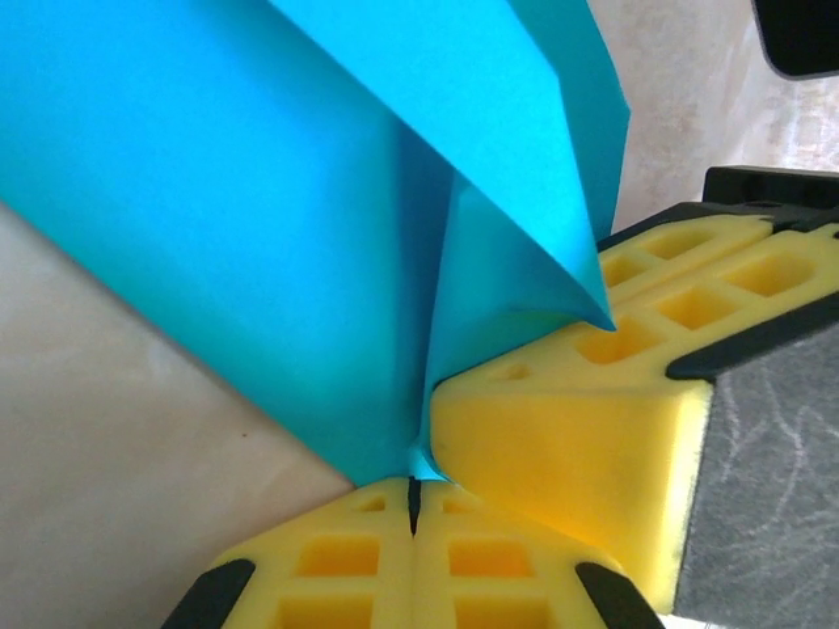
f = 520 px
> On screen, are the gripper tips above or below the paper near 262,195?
In the picture, the gripper tips are below the paper near 262,195.
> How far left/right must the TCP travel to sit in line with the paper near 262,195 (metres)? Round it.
Maybe 0.02 m to the left.
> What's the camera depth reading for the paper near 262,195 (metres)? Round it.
Its depth is about 0.07 m.
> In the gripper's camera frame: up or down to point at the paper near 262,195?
Up, in the image.
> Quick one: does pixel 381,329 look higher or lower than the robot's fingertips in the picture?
Pixel 381,329 is higher in the picture.
